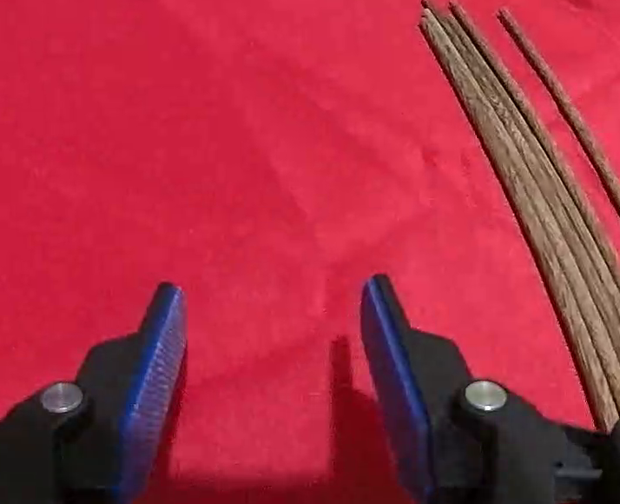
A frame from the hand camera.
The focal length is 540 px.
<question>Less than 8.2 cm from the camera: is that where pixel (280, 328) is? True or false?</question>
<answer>false</answer>
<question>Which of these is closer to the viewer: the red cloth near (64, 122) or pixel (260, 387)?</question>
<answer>pixel (260, 387)</answer>
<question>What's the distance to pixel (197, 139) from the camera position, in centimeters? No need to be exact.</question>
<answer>20 cm</answer>
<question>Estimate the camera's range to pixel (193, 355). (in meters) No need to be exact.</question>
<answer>0.15 m</answer>
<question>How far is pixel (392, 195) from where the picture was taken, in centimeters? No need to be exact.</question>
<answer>19 cm</answer>
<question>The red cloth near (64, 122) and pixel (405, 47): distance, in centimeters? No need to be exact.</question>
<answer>16 cm</answer>
